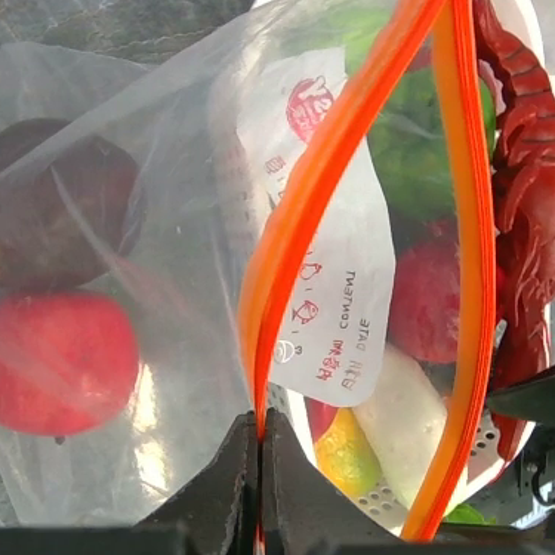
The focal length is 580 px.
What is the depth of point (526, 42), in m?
0.372
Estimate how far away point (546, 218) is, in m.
0.342
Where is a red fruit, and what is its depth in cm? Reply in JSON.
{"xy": [425, 301], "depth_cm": 33.7}
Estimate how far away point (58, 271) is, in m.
0.316
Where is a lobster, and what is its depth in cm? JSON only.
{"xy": [530, 172], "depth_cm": 33.2}
